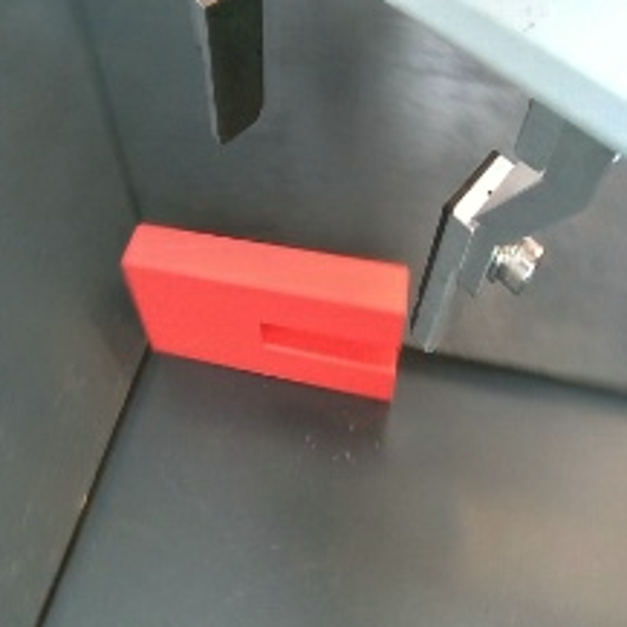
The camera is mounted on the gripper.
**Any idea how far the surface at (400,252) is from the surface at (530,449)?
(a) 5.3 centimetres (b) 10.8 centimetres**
(b)

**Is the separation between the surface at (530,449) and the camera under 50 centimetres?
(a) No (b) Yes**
(b)

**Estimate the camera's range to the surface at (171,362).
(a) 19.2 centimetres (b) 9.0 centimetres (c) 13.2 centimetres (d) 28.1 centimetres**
(d)

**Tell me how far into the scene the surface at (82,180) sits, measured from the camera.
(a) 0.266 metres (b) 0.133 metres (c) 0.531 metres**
(a)

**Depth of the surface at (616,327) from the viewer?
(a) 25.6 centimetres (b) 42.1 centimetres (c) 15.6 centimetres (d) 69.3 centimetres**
(a)

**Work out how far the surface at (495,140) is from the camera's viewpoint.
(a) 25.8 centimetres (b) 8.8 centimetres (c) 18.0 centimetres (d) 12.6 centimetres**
(a)

